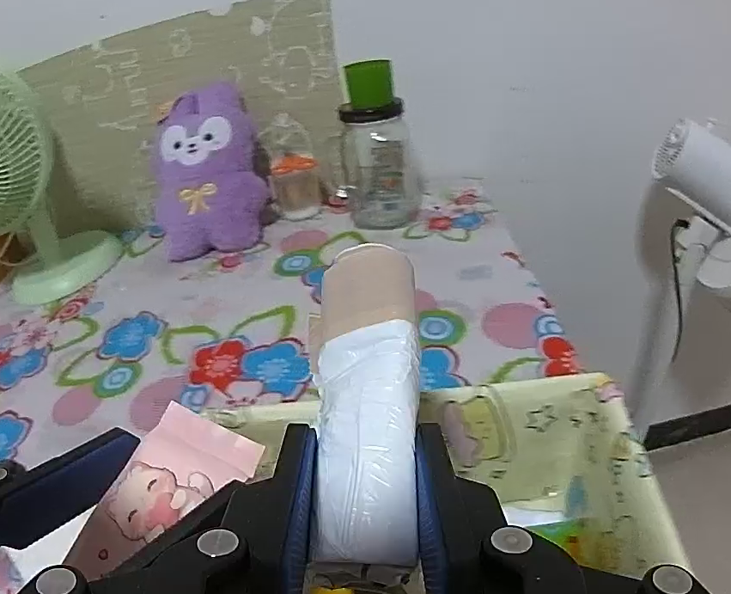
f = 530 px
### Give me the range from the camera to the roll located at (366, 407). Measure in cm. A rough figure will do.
12 centimetres.

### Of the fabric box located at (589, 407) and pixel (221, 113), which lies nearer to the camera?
The fabric box located at (589, 407).

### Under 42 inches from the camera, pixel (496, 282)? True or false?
True.

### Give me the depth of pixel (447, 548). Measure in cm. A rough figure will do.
8 centimetres.

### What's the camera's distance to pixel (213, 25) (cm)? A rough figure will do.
60 centimetres.

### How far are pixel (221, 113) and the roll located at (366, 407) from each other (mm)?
577 millimetres.

